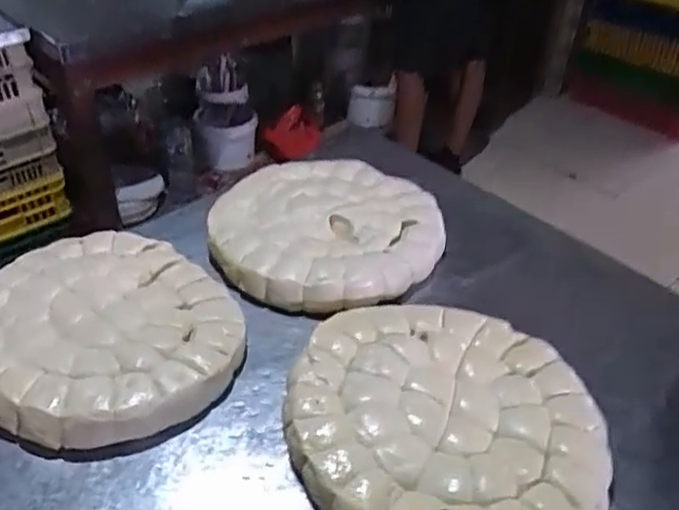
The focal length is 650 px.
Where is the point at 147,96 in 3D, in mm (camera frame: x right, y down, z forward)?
(-704, -583, 2346)

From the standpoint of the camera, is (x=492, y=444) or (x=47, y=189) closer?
(x=492, y=444)

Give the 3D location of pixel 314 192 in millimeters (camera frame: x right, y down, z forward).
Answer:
(-37, -92, 963)

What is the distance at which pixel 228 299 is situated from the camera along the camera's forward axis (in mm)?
809

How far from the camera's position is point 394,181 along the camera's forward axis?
3.428 feet

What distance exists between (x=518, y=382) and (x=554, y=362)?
0.057 meters

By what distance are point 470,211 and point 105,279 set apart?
592mm

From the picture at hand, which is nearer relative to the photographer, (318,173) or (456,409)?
(456,409)

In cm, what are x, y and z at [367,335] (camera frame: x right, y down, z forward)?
(3.1, 9.2, 74.4)

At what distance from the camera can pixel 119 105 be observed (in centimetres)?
235.7

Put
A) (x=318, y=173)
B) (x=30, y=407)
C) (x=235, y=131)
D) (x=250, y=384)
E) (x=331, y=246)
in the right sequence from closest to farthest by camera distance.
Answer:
(x=30, y=407) < (x=250, y=384) < (x=331, y=246) < (x=318, y=173) < (x=235, y=131)

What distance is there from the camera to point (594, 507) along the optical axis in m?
0.602

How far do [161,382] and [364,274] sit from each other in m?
0.295

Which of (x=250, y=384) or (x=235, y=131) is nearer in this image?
(x=250, y=384)

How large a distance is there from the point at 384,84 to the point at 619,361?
182.9 cm

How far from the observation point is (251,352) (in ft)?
2.524

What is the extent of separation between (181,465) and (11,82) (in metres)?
1.448

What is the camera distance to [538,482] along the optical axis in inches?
23.68

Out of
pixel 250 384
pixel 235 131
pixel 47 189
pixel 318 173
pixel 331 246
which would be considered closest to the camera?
pixel 250 384

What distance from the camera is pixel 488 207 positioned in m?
1.078

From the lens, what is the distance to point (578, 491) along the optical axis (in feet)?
1.976

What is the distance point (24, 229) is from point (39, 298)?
4.329 feet

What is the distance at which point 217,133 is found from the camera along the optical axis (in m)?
2.382
